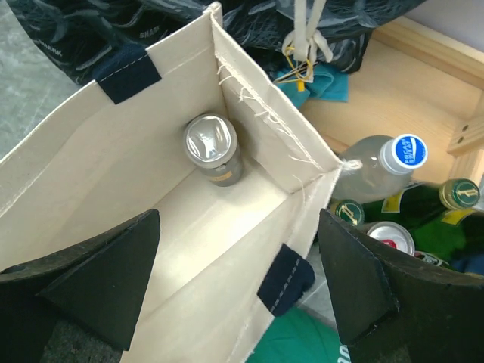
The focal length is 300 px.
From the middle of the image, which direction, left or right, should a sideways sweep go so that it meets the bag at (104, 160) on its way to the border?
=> left
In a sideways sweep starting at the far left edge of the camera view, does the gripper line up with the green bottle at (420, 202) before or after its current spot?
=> after
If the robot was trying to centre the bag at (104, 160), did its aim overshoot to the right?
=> yes
